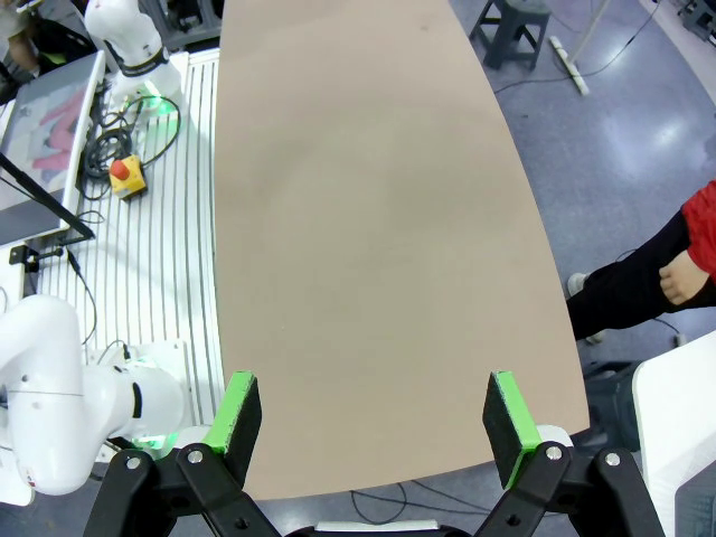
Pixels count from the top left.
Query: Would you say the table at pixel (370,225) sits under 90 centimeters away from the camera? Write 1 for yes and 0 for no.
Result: 1
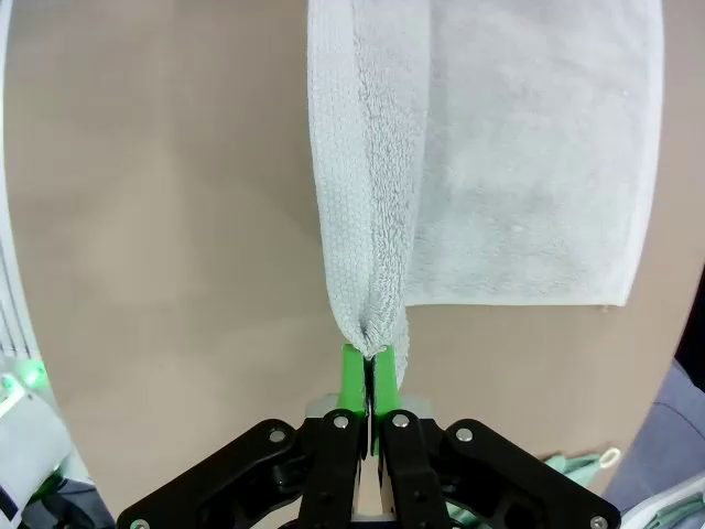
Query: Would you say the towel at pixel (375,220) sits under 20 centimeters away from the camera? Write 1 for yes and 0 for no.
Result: 1
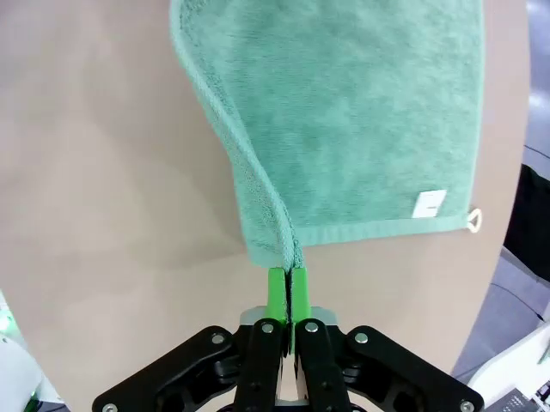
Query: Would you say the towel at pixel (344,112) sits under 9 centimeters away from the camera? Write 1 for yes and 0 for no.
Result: 0
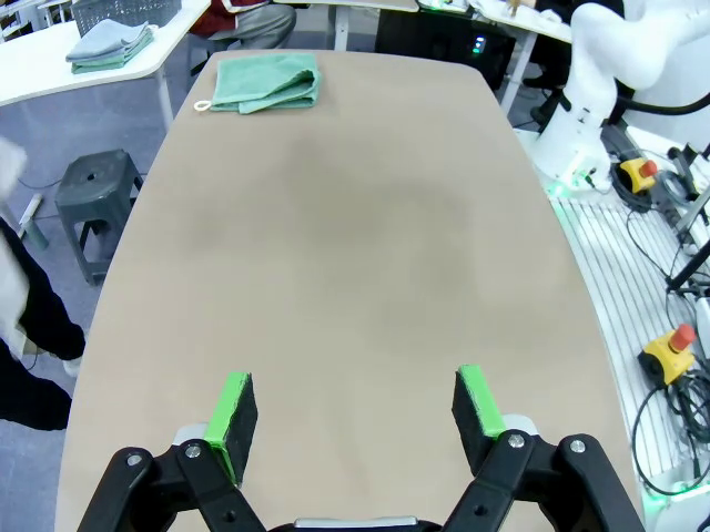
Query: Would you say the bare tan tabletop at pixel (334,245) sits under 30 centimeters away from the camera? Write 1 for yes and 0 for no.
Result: 0
